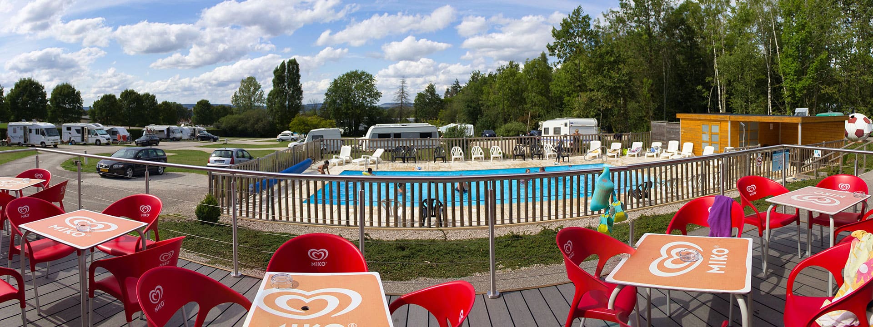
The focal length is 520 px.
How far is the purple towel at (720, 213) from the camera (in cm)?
353.3
